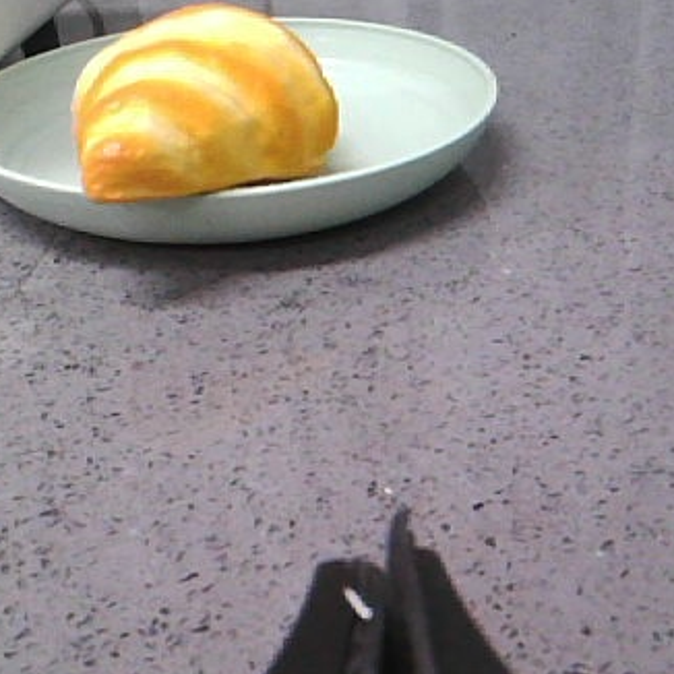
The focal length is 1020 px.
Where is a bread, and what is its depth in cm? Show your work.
Location: (209, 100)
Edge pixels: (74, 119), (323, 78)
Size in the image = √((323 − 74)² + (119 − 78)²) = 252 px
True size ≈ 7.6 cm
Depth = focal length × true size ÷ size in the image = 1020 × 7.6 ÷ 252 = 30.8 cm
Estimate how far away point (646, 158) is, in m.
0.378
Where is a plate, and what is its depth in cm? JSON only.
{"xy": [416, 96], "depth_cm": 41.2}
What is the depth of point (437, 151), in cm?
31.8
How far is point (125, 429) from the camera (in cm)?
24.6
